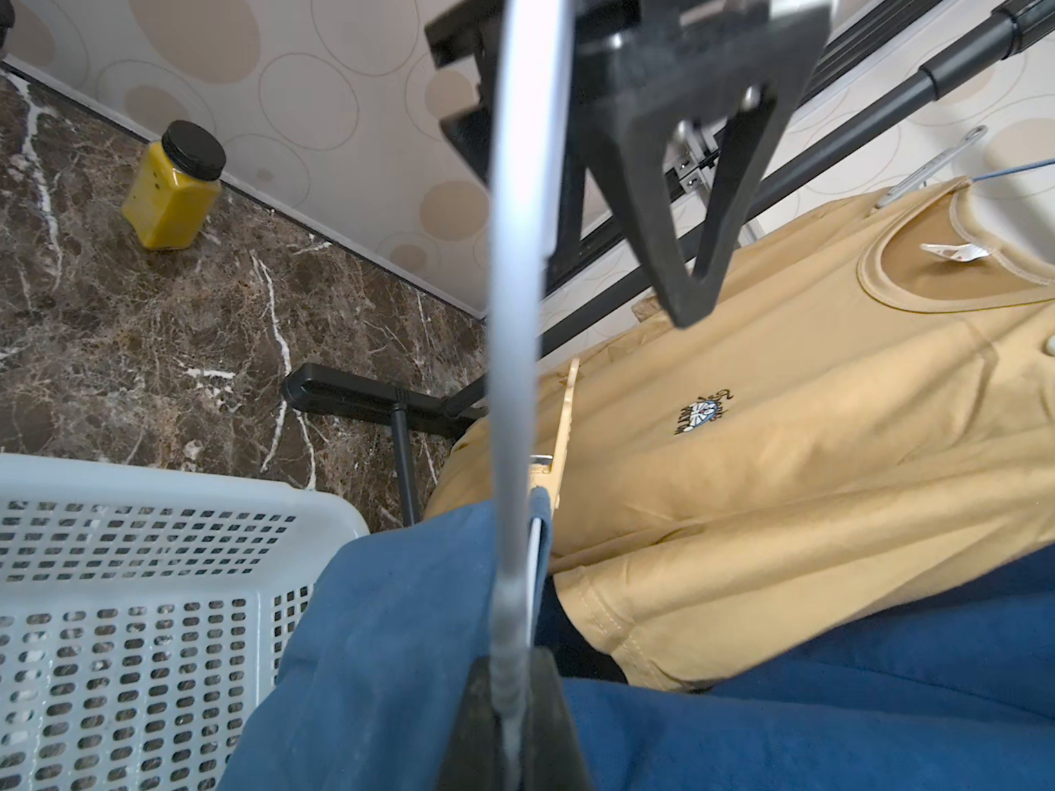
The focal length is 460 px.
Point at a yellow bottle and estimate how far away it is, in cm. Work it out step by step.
Pixel: (174, 191)
Endpoints: (145, 247), (204, 129)
Span in the image = √((204 − 145)² + (247 − 129)²) = 132 px
True span ≈ 11.2 cm
Distance = focal length × true span / span in the image = 460 × 11.2 / 132 = 39.0 cm
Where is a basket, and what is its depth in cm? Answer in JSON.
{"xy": [77, 606], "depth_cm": 28.8}
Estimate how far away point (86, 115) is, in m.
0.422
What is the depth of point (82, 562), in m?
0.273
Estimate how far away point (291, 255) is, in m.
0.542
